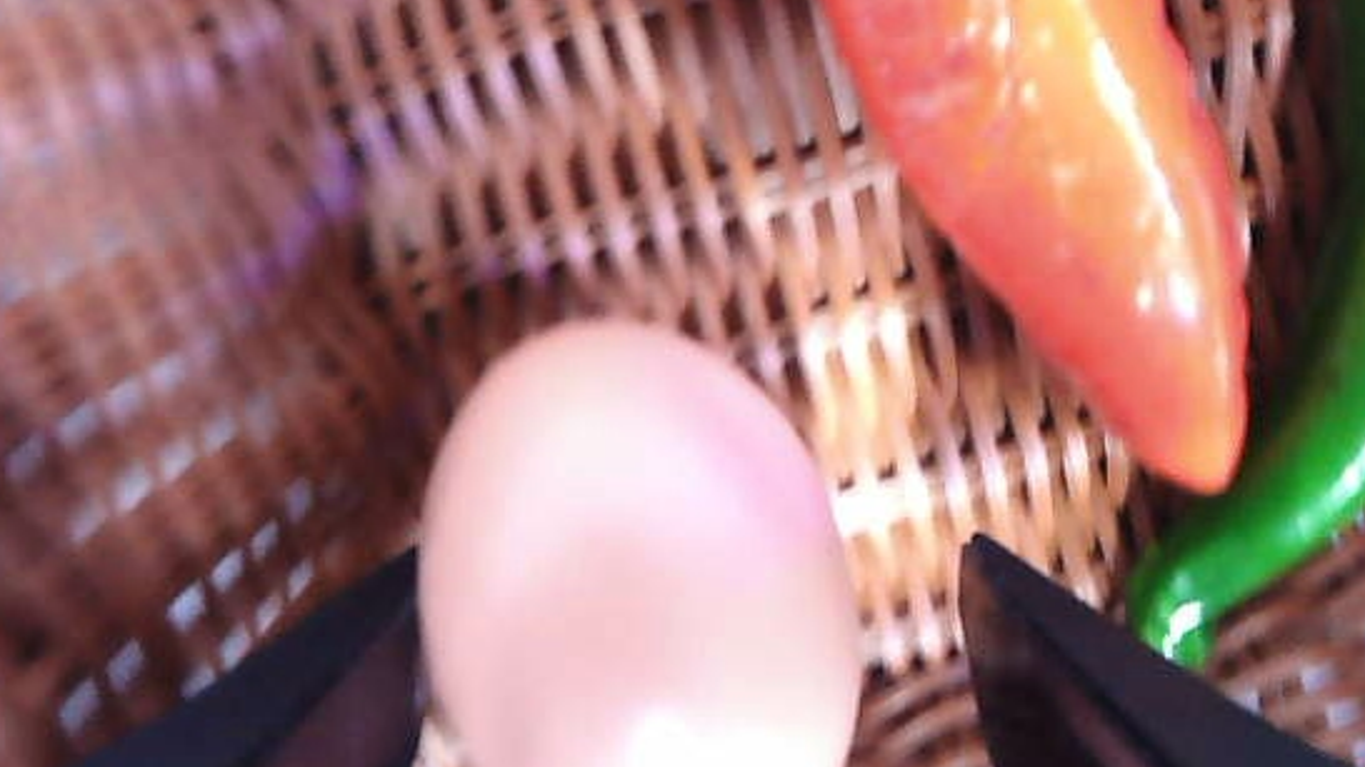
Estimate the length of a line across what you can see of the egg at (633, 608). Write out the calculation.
Actual span: about 4.2 cm
Opposite edges: (424, 625), (850, 592)
Span in pixels = sqrt((850 - 424)^2 + (625 - 592)^2) = 427 px
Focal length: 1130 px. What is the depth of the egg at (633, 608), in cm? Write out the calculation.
Distance from the camera = focal length * actual span / span in pixels = 1130 * 4.2 / 427 = 11.1 cm
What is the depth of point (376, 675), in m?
0.10
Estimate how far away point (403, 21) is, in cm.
12.9
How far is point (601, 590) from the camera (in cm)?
10.3
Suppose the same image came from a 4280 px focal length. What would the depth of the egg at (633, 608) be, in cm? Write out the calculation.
Distance from the camera = focal length * actual span / span in pixels = 4280 * 4.2 / 427 = 42.1 cm
